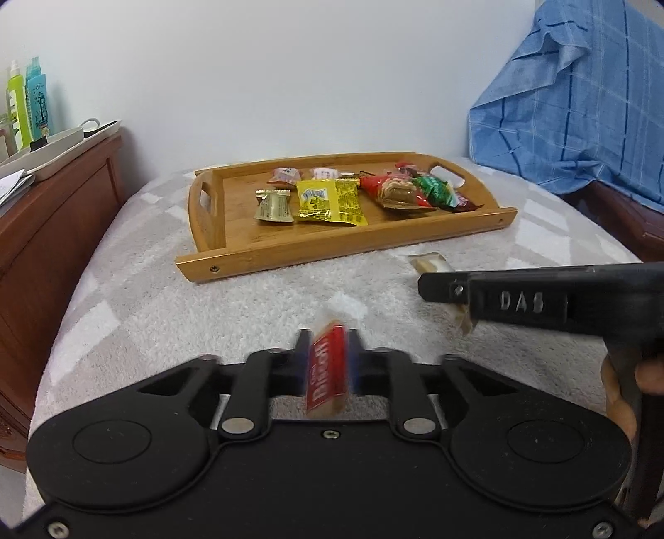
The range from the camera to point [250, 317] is 22.8 cm.
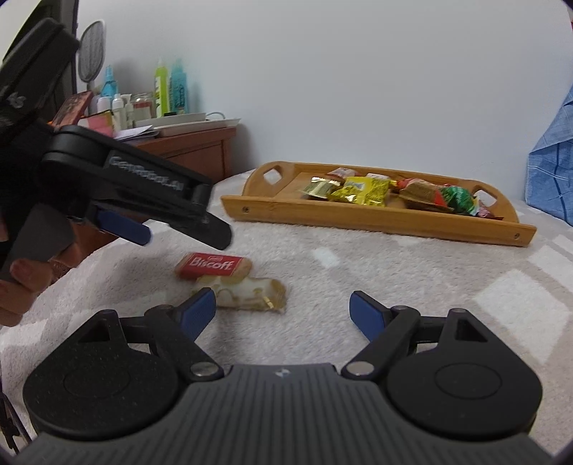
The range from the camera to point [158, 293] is 19.5 cm.
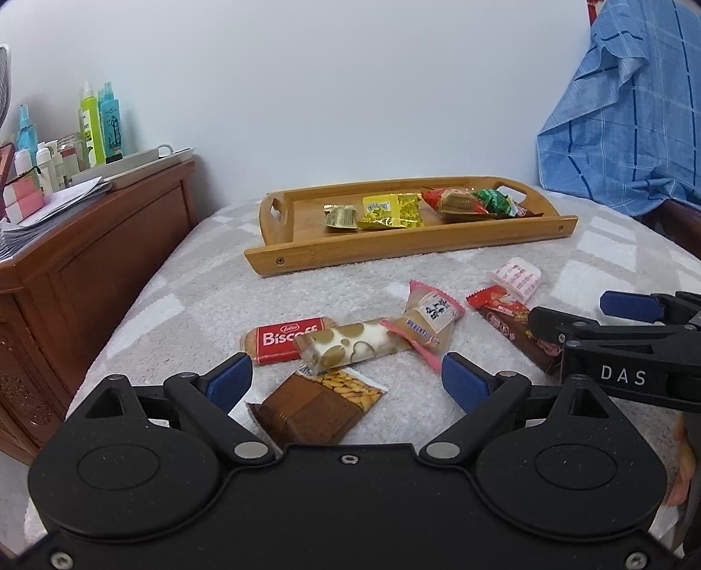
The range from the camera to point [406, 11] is 51.9 cm.
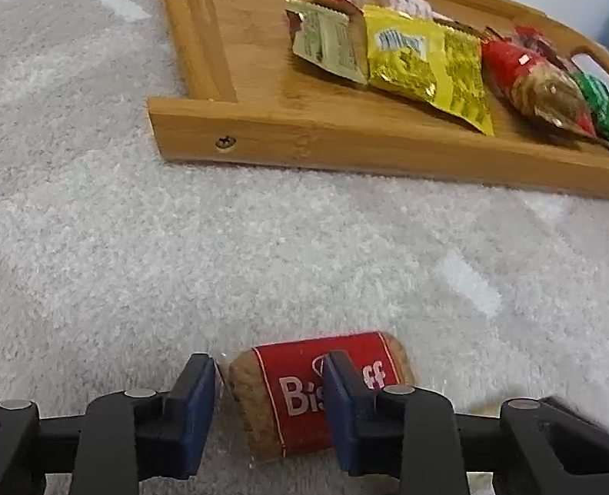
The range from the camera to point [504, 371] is 20.8 cm.
